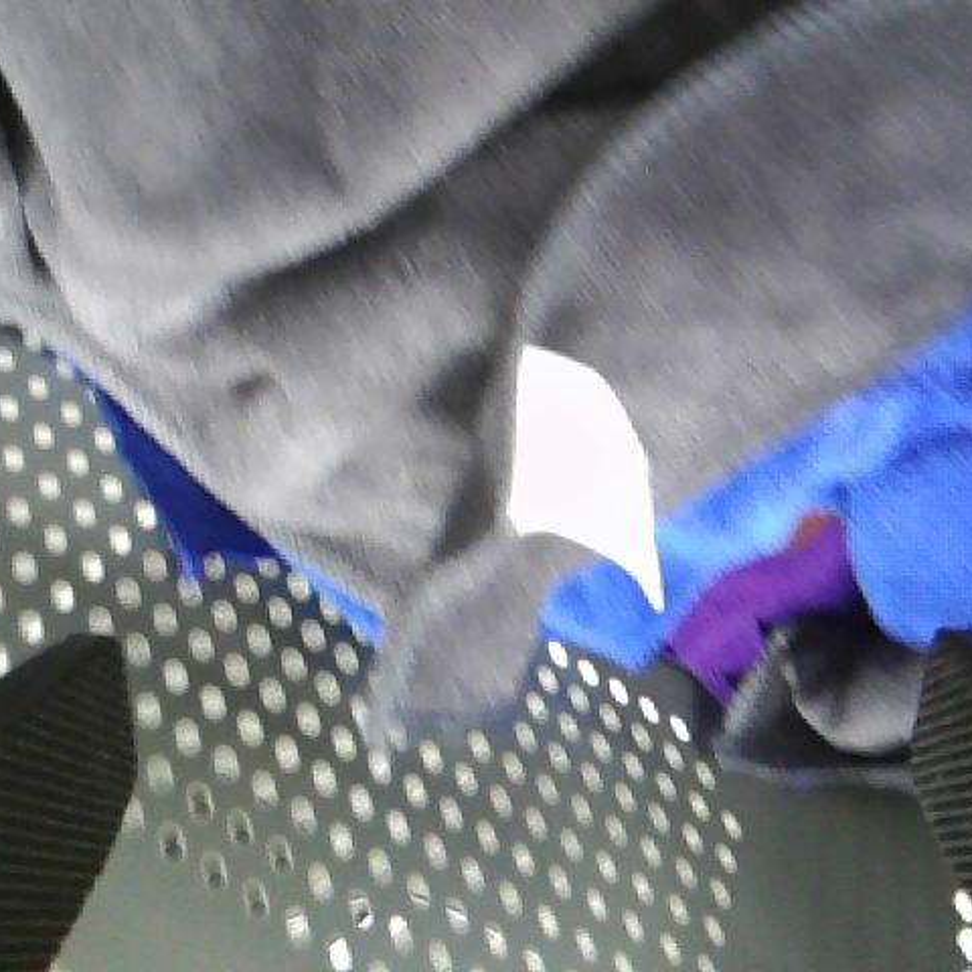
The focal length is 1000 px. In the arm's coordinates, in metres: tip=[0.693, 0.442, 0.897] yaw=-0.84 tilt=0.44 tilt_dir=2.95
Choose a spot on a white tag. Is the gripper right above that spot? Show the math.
White tag: at (578, 464)
Going straight down, the gripper lands at: (671, 384)
Gap right in the image: about -0.010 m
Gap up in the image: about -0.006 m
Image right, in the arm's axes = (cos(yaw), sin(yaw)) = (cos(-0.84), sin(-0.84)) = (0.667, -0.745)
Image up, in the arm's axes = (-sin(yaw), cos(yaw)) = (0.745, 0.667)
Move = gap right * image right + gap up * image up = -0.010 * (0.667, -0.745) + (-0.006) * (0.745, 0.667) = (-0.011, 0.003) m
Target = tip + move = (0.693, 0.442) + (-0.011, 0.003) = (0.682, 0.445) m
Distance to move = sqrt((-0.011)^2 + 0.003^2) = 0.011 m
Lined up (within 0.02 m)? 0.011 < 0.02, so yes
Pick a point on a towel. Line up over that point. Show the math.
Towel: at (288, 304)
Going straight down, the gripper lands at: (671, 384)
Gap right in the image: about -0.069 m
Gap up in the image: about 0.010 m
Image right, in the arm's axes = (cos(yaw), sin(yaw)) = (cos(-0.84), sin(-0.84)) = (0.667, -0.745)
Image up, in the arm's axes = (-sin(yaw), cos(yaw)) = (0.745, 0.667)
Move = gap right * image right + gap up * image up = -0.069 * (0.667, -0.745) + 0.010 * (0.745, 0.667) = (-0.039, 0.058) m
Target = tip + move = (0.693, 0.442) + (-0.039, 0.058) = (0.654, 0.500) m
Distance to move = sqrt((-0.039)^2 + 0.058^2) = 0.070 m
Already lined up (within 0.02 m)? 0.070 >= 0.02, so no
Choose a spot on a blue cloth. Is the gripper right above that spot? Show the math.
Blue cloth: at (954, 507)
Going straight down, the gripper lands at: (671, 384)
Gap right in the image: about 0.055 m
Gap up in the image: about -0.028 m
Image right, in the arm's axes = (cos(yaw), sin(yaw)) = (cos(-0.84), sin(-0.84)) = (0.667, -0.745)
Image up, in the arm's axes = (-sin(yaw), cos(yaw)) = (0.745, 0.667)
Move = gap right * image right + gap up * image up = 0.055 * (0.667, -0.745) + (-0.028) * (0.745, 0.667) = (0.016, -0.060) m
Target = tip + move = (0.693, 0.442) + (0.016, -0.060) = (0.709, 0.382) m
Distance to move = sqrt(0.016^2 + (-0.060)^2) = 0.062 m
Lined up (within 0.02 m)? 0.062 >= 0.02, so no
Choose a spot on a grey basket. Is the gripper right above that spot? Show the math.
Grey basket: at (288, 792)
Going straight down, the gripper lands at: (671, 384)
Gap right in the image: about -0.074 m
Gap up in the image: about -0.115 m
Image right, in the arm's axes = (cos(yaw), sin(yaw)) = (cos(-0.84), sin(-0.84)) = (0.667, -0.745)
Image up, in the arm's axes = (-sin(yaw), cos(yaw)) = (0.745, 0.667)
Move = gap right * image right + gap up * image up = -0.074 * (0.667, -0.745) + (-0.115) * (0.745, 0.667) = (-0.135, -0.022) m
Target = tip + move = (0.693, 0.442) + (-0.135, -0.022) = (0.558, 0.420) m
Distance to move = sqrt((-0.135)^2 + (-0.022)^2) = 0.137 m
Lined up (within 0.02 m)? 0.137 >= 0.02, so no
